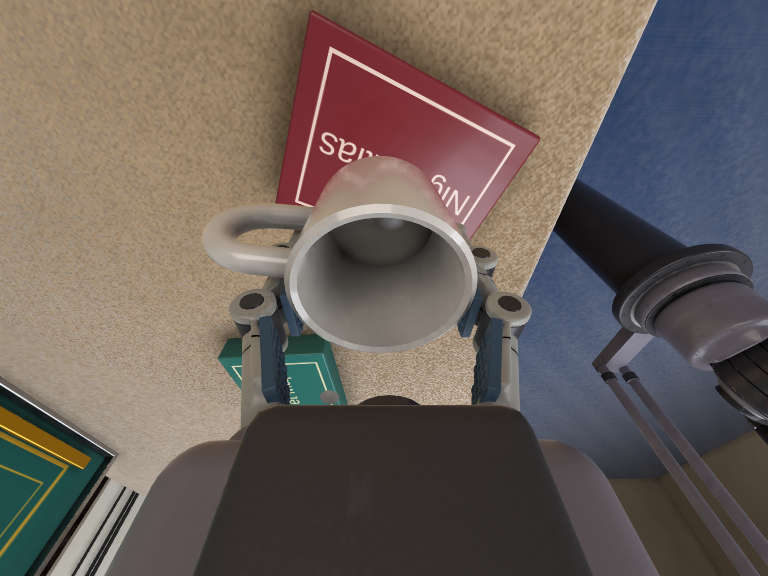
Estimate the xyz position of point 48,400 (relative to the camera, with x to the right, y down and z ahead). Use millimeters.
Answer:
(-675, 226, 557)

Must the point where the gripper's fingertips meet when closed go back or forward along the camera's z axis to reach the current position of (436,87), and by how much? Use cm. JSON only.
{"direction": "forward", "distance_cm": 7.2}

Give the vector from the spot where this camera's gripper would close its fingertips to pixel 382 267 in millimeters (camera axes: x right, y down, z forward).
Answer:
(1, 5, 17)

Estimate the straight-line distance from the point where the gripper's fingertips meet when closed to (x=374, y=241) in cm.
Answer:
1.0

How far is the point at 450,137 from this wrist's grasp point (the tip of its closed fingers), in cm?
15.6

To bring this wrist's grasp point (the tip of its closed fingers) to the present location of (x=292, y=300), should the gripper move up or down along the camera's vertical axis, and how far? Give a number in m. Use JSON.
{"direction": "down", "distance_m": 0.021}

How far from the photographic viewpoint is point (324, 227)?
0.258 feet

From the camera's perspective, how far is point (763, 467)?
9.057ft

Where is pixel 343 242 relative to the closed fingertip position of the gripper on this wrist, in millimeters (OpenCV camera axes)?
(-20, -7, 6)

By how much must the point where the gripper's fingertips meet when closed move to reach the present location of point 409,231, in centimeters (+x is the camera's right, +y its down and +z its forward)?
(1.5, -1.2, 0.3)

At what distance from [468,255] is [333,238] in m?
0.079

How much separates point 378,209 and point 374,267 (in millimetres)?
80

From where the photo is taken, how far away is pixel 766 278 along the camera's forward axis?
61.42 inches

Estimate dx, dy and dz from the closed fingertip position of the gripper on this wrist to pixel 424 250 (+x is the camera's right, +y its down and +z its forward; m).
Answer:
(0.023, -0.003, 0.007)

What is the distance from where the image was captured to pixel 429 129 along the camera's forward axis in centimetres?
22.9

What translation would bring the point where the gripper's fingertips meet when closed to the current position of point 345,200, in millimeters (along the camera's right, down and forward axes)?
(-10, -10, -56)

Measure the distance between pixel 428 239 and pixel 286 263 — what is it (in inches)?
3.17

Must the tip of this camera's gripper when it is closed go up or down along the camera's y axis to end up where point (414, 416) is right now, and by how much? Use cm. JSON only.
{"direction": "down", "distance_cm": 3.0}

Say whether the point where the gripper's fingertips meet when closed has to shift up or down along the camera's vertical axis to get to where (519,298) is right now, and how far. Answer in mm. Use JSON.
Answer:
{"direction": "down", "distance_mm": 20}

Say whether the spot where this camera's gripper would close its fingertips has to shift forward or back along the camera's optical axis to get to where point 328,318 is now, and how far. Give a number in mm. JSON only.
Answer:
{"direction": "back", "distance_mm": 25}
